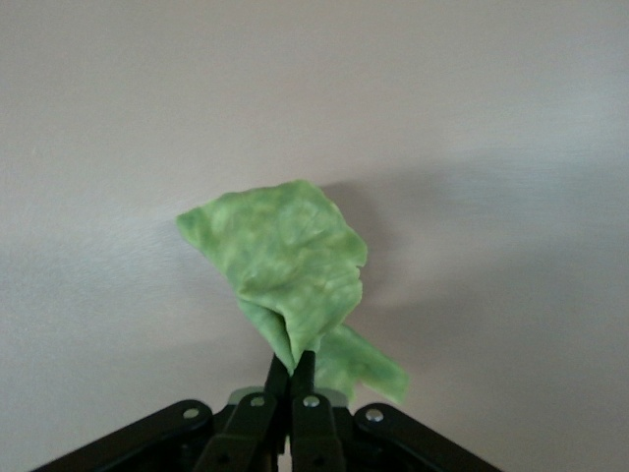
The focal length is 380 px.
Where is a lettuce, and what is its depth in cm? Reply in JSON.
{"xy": [286, 270], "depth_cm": 15.9}
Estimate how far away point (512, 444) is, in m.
0.21
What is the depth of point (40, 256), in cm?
20.8
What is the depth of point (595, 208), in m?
0.20
